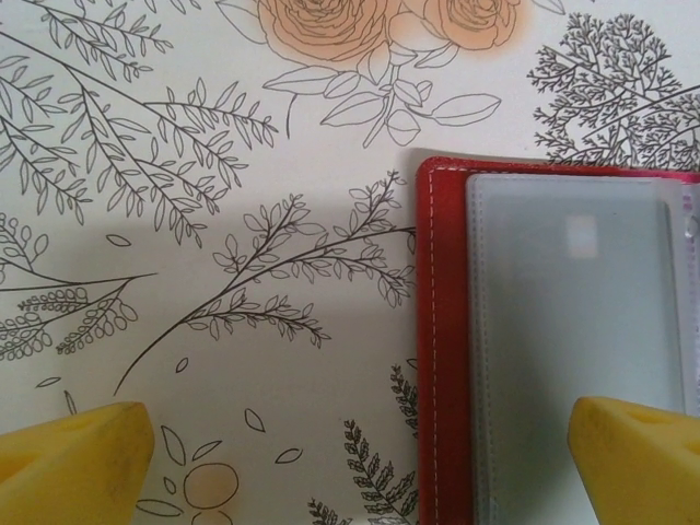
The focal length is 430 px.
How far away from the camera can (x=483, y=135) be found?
0.384 ft

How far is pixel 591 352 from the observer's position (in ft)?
0.361

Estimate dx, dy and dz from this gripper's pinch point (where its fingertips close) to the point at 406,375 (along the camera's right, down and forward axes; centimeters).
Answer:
(1.2, -0.5, 1.7)

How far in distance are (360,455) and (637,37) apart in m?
0.143

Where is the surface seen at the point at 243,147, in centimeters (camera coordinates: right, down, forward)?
(-2.8, -3.0, 10.8)

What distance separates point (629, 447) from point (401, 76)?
0.326 ft

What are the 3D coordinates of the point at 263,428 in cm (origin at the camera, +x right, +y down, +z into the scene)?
(-2.2, 4.1, 10.5)

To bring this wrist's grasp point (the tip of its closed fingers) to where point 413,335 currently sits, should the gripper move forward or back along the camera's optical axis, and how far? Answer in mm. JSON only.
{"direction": "forward", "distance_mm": 17}

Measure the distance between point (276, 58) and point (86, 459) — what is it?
9.9cm

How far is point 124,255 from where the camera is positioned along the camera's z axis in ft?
0.337

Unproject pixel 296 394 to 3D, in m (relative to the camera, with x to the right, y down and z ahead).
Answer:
(-0.014, 0.033, 0.106)

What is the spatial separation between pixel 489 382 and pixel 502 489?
27 millimetres

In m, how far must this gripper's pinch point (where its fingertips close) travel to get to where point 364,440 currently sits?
0.018

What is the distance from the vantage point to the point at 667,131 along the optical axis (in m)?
0.125

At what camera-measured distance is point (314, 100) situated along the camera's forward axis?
111 millimetres

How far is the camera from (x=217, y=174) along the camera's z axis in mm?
107

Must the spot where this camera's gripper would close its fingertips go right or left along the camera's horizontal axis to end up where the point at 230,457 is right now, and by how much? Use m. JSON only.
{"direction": "left", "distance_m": 0.032}

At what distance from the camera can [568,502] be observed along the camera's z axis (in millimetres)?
107

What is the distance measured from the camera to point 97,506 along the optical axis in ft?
0.250

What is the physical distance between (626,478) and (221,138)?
0.371 ft

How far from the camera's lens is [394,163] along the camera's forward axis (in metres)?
0.113

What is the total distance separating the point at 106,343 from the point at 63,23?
0.261 ft

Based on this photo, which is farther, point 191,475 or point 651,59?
point 651,59
